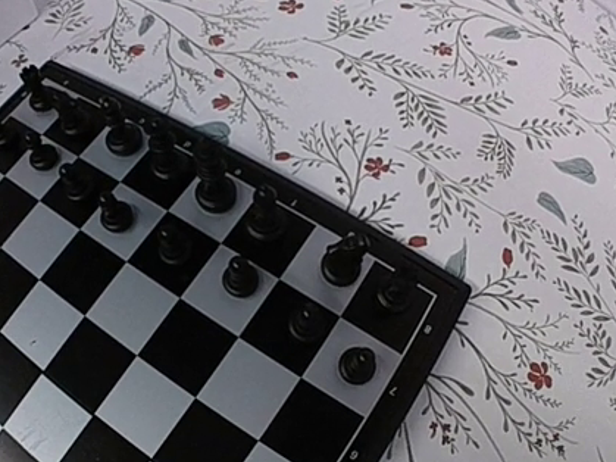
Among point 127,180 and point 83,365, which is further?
point 127,180

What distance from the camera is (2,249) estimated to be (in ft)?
0.712

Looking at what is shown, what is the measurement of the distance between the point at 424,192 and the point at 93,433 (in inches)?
7.92

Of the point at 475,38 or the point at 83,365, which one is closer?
the point at 83,365

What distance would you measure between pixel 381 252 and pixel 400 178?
5.5cm

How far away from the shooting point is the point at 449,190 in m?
0.267

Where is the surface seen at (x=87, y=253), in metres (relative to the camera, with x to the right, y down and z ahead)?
(-0.103, 0.010, 0.219)

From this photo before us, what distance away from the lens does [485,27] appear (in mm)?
333

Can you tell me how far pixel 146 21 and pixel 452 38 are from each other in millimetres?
211

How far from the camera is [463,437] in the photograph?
20.9 cm

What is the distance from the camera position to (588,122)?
30.1 centimetres

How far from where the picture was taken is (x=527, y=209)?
0.265 metres

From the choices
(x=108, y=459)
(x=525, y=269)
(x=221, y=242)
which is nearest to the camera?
(x=108, y=459)

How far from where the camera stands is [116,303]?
209 millimetres

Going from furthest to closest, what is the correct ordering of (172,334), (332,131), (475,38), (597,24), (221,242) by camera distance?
1. (597,24)
2. (475,38)
3. (332,131)
4. (221,242)
5. (172,334)

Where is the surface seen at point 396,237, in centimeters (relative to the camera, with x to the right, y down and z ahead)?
(4.5, 0.3, 25.2)

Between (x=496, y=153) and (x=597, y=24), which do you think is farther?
(x=597, y=24)

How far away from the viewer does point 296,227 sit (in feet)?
0.760

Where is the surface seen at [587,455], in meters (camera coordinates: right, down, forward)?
(0.143, 0.107, 0.207)

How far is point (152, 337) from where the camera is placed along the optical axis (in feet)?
0.669

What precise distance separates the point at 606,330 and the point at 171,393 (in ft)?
0.735

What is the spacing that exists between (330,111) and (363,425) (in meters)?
0.174
